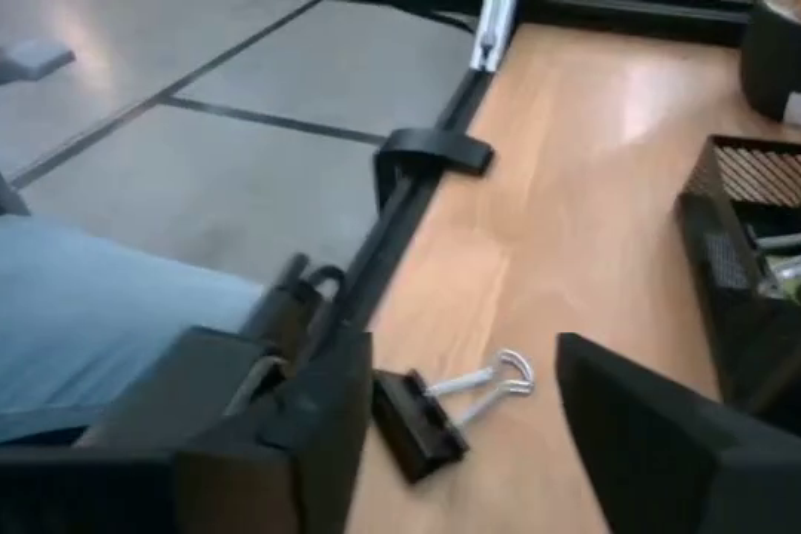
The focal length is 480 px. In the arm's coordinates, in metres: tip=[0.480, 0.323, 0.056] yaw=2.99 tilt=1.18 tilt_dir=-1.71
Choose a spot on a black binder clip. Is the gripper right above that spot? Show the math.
Black binder clip: pixel (426, 442)
Going straight down, the gripper lands at: (457, 459)
Error right in the image ≈ -0.010 m
Error up in the image ≈ 0.005 m
Image right, in the arm's axes = (cos(yaw), sin(yaw)) = (cos(2.99), sin(2.99)) = (-0.989, 0.151)
Image up, in the arm's axes = (-sin(yaw), cos(yaw)) = (-0.151, -0.989)
Move = error right × image right + error up × image up = -0.010 × (-0.989, 0.151) + 0.005 × (-0.151, -0.989) = (0.009, -0.006) m
Target = tip + move = (0.480, 0.323) + (0.009, -0.006) = (0.489, 0.317) m
Length of the move = √(0.009² + (-0.006)²) = 0.011 m
Lined up (within 0.02 m)? 0.011 < 0.02, so yes
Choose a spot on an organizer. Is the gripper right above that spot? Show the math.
Organizer: pixel (798, 340)
Going straight down, the gripper lands at: (457, 459)
Error right in the image ≈ 0.095 m
Error up in the image ≈ 0.016 m
Image right, in the arm's axes = (cos(yaw), sin(yaw)) = (cos(2.99), sin(2.99)) = (-0.989, 0.151)
Image up, in the arm's axes = (-sin(yaw), cos(yaw)) = (-0.151, -0.989)
Move = error right × image right + error up × image up = 0.095 × (-0.989, 0.151) + 0.016 × (-0.151, -0.989) = (-0.096, -0.001) m
Target = tip + move = (0.480, 0.323) + (-0.096, -0.001) = (0.384, 0.322) m
Length of the move = √((-0.096)² + (-0.001)²) = 0.096 m
Lined up (within 0.02 m)? 0.096 ≥ 0.02, so no
